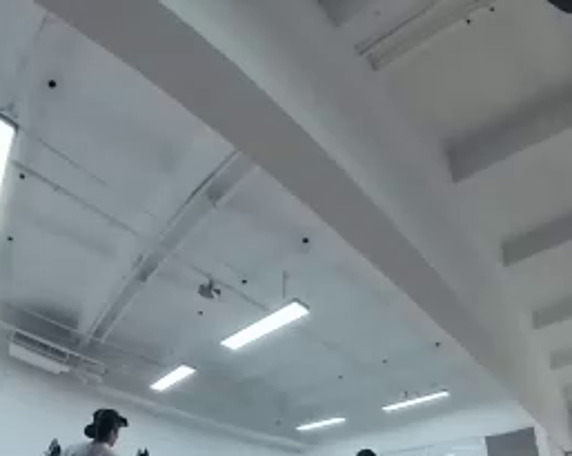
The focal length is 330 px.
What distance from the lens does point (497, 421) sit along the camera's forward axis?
4343 millimetres

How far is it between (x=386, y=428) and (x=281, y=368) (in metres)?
2.544

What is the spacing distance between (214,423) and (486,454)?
5.060 m

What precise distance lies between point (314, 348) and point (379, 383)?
6.271ft

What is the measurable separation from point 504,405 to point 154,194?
609.8 cm

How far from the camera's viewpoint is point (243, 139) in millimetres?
1207

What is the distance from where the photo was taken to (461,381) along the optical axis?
5.316 m

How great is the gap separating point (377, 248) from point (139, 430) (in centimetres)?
548.5

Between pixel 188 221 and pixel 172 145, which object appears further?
pixel 188 221

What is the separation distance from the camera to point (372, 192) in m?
1.336

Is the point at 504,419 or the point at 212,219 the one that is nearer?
the point at 212,219

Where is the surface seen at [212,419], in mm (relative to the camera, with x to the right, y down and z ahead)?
(-1524, 3406, 5622)

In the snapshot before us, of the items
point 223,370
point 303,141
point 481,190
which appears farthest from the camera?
point 223,370

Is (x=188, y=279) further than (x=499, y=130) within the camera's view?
Yes

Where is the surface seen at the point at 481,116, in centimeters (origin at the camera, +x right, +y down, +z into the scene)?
(150.2, -100.0, 253.5)

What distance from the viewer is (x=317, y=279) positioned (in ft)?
13.325

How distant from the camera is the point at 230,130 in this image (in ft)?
3.913

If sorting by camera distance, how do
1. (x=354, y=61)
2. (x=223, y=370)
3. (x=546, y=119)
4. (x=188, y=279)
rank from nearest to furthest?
(x=354, y=61)
(x=546, y=119)
(x=188, y=279)
(x=223, y=370)

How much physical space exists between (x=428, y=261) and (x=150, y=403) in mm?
5489

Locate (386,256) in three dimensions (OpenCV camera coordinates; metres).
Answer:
(0.447, 0.117, 1.491)

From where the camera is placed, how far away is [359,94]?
176.6cm

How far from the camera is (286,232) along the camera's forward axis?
3601 millimetres

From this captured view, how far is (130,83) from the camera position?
2514 mm
